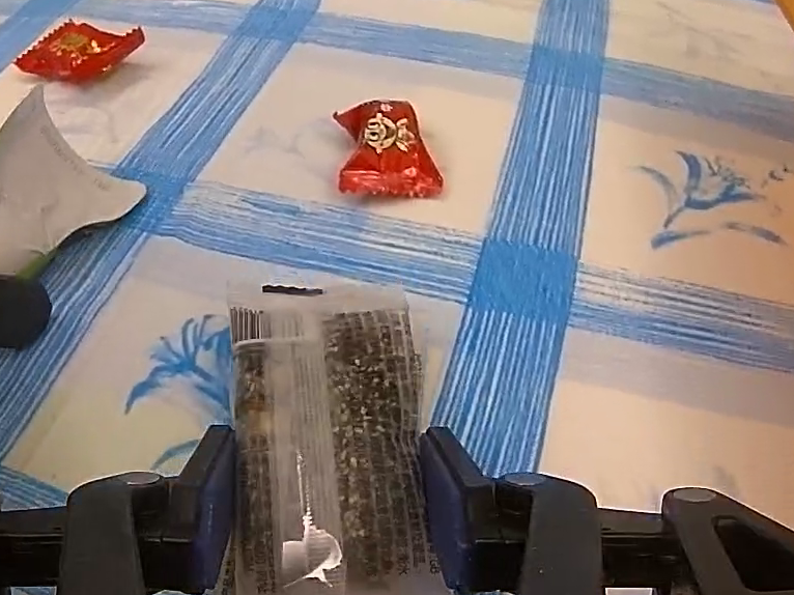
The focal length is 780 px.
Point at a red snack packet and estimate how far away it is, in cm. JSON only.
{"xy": [391, 163], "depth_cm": 22.6}
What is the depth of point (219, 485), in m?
0.109
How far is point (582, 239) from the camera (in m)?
0.216
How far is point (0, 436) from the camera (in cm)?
17.9
